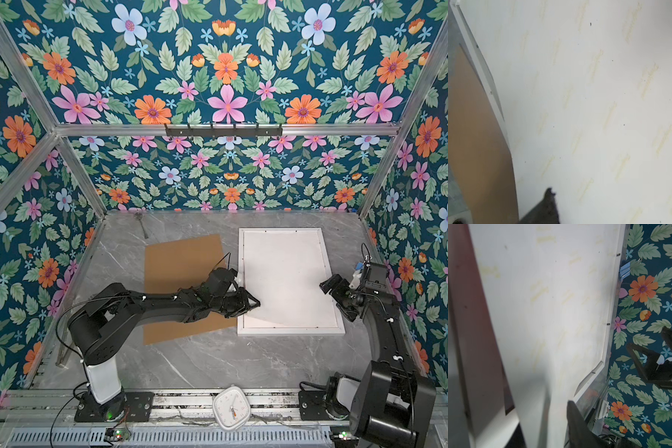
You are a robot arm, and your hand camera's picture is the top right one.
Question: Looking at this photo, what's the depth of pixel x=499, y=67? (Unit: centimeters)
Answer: About 37.6 centimeters.

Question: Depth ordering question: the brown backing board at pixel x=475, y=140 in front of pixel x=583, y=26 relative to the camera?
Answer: No.

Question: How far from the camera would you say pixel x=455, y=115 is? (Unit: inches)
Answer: About 25.3 inches.

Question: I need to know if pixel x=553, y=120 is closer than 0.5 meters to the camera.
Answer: Yes.

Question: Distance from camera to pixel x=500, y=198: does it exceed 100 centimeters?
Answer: No.

